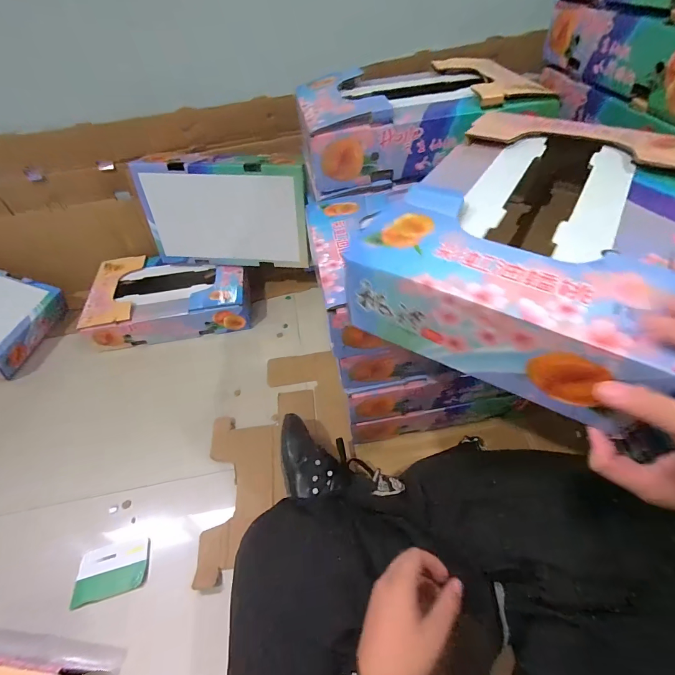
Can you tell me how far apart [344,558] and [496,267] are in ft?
1.307

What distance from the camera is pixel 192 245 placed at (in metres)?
0.960

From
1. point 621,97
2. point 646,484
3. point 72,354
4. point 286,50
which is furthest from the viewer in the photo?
point 72,354

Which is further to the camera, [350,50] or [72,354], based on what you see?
[72,354]

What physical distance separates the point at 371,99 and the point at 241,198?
494 millimetres

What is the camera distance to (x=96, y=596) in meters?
0.553

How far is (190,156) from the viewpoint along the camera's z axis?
0.858 meters

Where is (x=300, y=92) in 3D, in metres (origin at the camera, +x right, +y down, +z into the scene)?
(-0.070, -0.460, 0.679)

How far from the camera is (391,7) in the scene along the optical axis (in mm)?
744

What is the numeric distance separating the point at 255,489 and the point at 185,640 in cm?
22.4

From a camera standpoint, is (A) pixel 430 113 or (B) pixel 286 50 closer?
(A) pixel 430 113

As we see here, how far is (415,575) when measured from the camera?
0.373 meters

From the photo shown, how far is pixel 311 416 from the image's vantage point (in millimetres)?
774

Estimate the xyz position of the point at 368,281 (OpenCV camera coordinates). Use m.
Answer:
(0.027, -0.047, 0.308)

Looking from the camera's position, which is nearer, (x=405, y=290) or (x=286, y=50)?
(x=405, y=290)

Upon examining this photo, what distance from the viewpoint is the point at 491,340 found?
0.276 meters

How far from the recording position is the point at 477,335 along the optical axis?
281mm

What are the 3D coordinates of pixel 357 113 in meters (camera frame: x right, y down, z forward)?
(0.030, -0.338, 0.544)

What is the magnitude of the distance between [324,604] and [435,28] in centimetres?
103.8

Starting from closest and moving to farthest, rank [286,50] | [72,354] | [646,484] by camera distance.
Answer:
[646,484] → [286,50] → [72,354]

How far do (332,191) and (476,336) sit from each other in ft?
1.396

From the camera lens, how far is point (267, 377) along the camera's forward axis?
847 millimetres

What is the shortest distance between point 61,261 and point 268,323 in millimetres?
626
